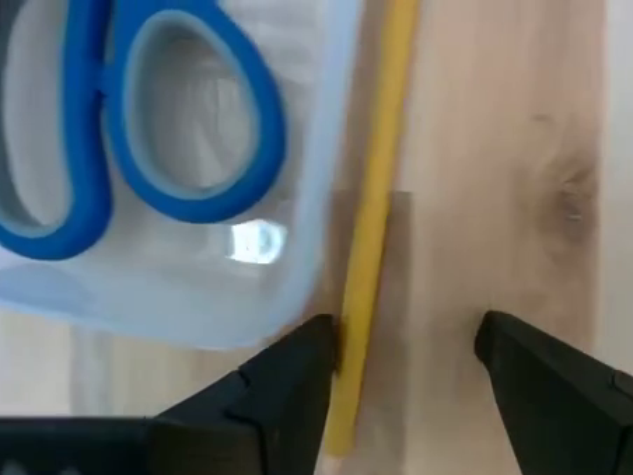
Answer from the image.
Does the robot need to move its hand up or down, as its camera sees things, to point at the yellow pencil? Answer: up
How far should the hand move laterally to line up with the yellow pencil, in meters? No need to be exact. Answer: left by 0.01
